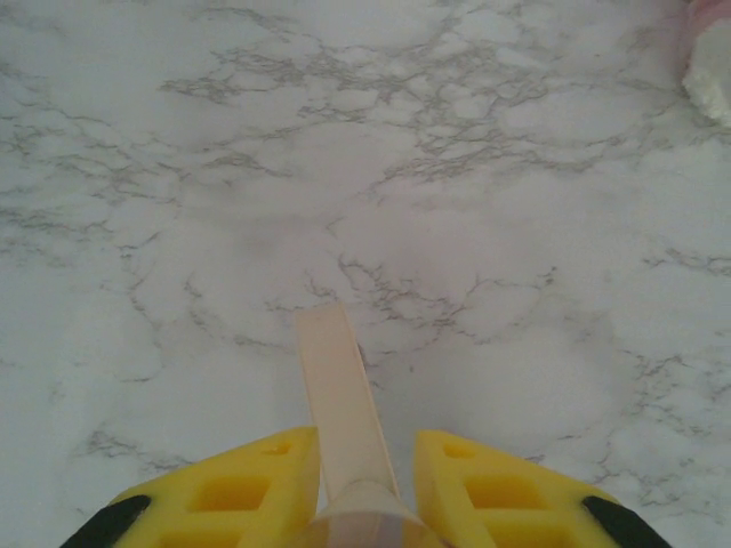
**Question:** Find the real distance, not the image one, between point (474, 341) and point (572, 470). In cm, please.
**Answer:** 9.0 cm.

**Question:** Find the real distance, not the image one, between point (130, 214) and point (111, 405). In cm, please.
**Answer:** 13.2 cm.

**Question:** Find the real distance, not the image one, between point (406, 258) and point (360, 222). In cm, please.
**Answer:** 4.2 cm.

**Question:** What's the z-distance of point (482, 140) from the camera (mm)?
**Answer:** 349 mm.

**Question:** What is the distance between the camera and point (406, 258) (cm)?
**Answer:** 30.6 cm.

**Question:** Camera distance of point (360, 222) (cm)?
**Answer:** 31.7 cm.

